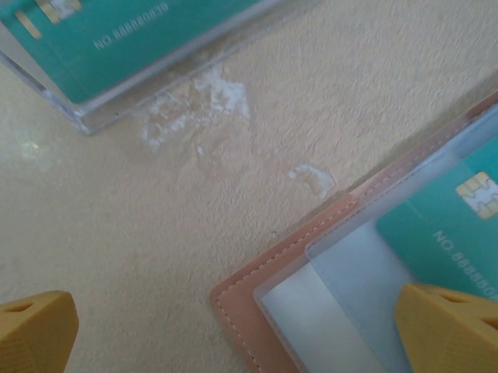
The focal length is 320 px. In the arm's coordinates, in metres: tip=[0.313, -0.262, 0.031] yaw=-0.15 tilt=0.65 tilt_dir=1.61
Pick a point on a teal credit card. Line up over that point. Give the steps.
Teal credit card: pixel (456, 227)
Spot straight below the gripper: (237, 293)
Gap right in the picture ≈ 0.064 m
Gap up in the picture ≈ 0.022 m
Picture right, in the arm's axes = (cos(yaw), sin(yaw)) = (cos(-0.15), sin(-0.15)) = (0.989, -0.149)
Picture up, in the arm's axes = (-sin(yaw), cos(yaw)) = (0.149, 0.989)
Move = gap right * picture right + gap up * picture up = 0.064 * (0.989, -0.149) + 0.022 * (0.149, 0.989) = (0.067, 0.012) m
Goal = tip + move = (0.313, -0.262) + (0.067, 0.012) = (0.380, -0.250) m
Length of the move = sqrt(0.067^2 + 0.012^2) = 0.068 m
Lined up to begin with (within 0.02 m)? 0.068 >= 0.02, so no
